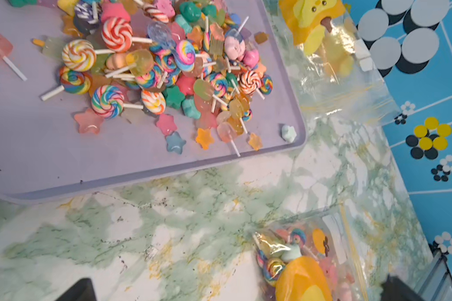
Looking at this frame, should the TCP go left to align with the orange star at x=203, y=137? yes
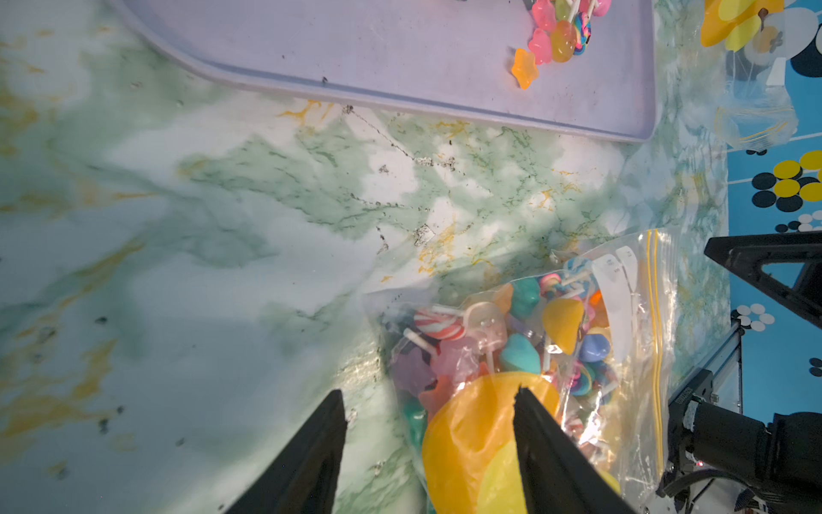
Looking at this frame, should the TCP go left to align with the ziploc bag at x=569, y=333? no
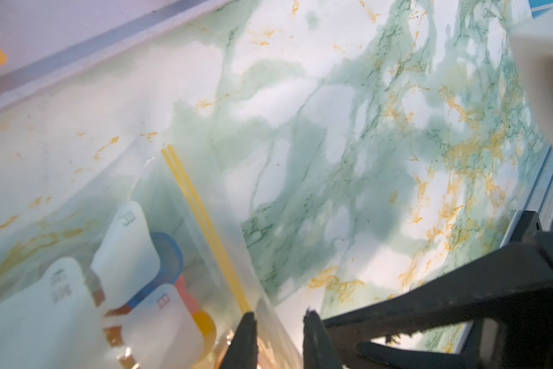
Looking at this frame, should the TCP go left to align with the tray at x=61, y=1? yes
